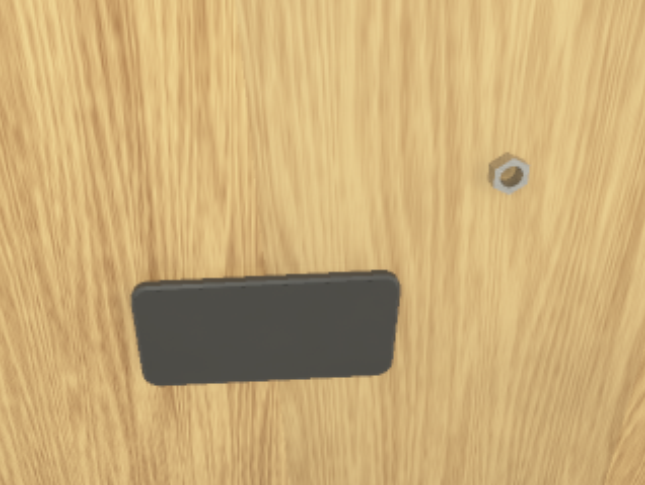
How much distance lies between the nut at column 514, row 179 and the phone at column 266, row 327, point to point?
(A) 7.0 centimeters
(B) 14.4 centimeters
B
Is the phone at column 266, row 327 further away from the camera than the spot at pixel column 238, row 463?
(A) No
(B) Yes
A
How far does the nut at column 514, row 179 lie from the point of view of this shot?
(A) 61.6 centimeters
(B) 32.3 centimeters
B
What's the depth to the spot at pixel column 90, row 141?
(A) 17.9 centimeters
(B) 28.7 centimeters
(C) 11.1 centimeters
B
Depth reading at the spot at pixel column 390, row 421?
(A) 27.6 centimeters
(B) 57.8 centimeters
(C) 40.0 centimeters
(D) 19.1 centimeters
C
